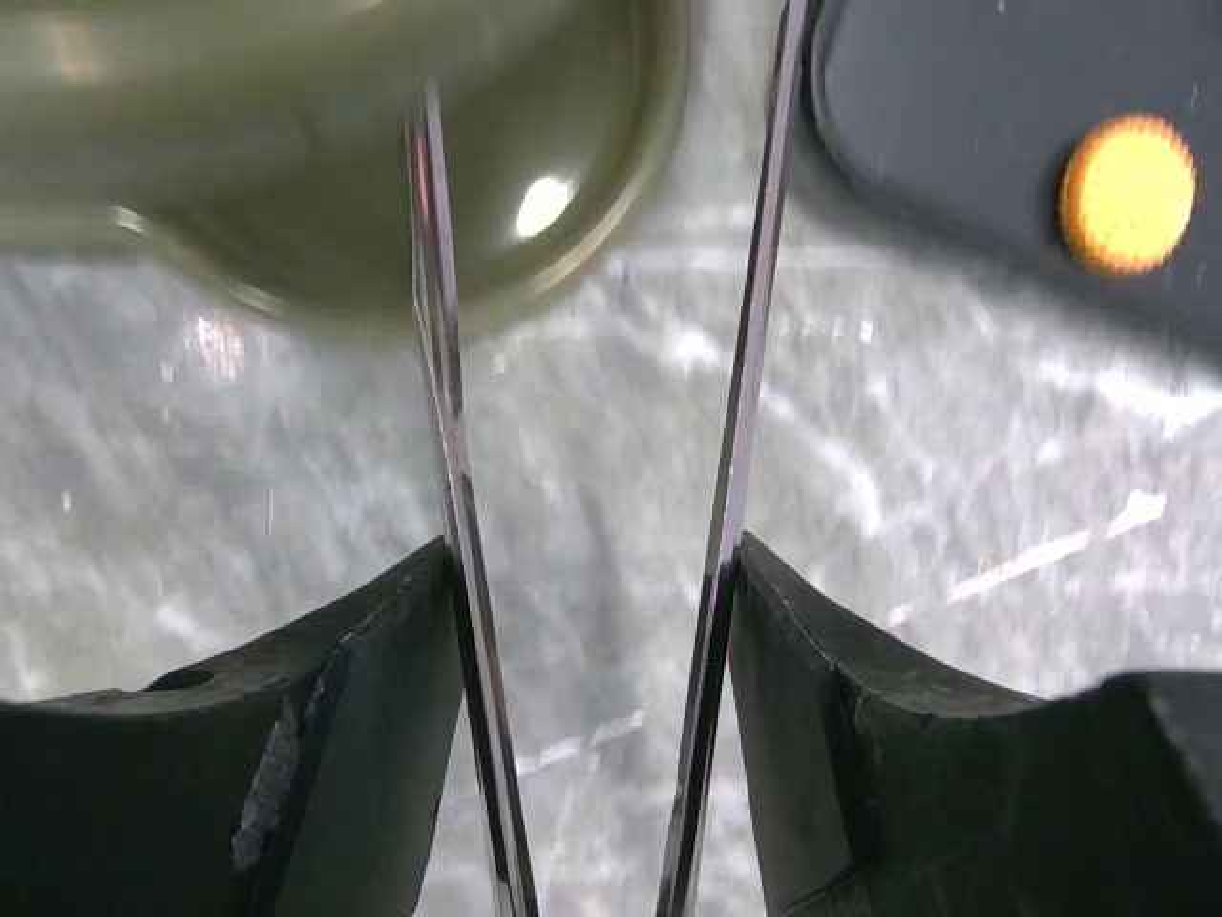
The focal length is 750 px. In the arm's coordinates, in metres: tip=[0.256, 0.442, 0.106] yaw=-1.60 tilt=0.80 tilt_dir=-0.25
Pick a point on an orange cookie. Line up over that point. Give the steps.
Orange cookie: pixel (1131, 176)
Where the gripper would land: (550, 487)
Error right in the picture ~ 0.192 m
Error up in the picture ~ 0.101 m
Picture right, in the arm's axes = (cos(yaw), sin(yaw)) = (cos(-1.60), sin(-1.60)) = (-0.029, -1.000)
Picture up, in the arm's axes = (-sin(yaw), cos(yaw)) = (1.000, -0.029)
Move = error right * picture right + error up * picture up = 0.192 * (-0.029, -1.000) + 0.101 * (1.000, -0.029) = (0.095, -0.195) m
Goal = tip + move = (0.256, 0.442) + (0.095, -0.195) = (0.351, 0.247) m
Length of the move = sqrt(0.095**2 + (-0.195)**2) = 0.217 m
Lined up before the move (within 0.02 m)? 0.217 >= 0.02, so no
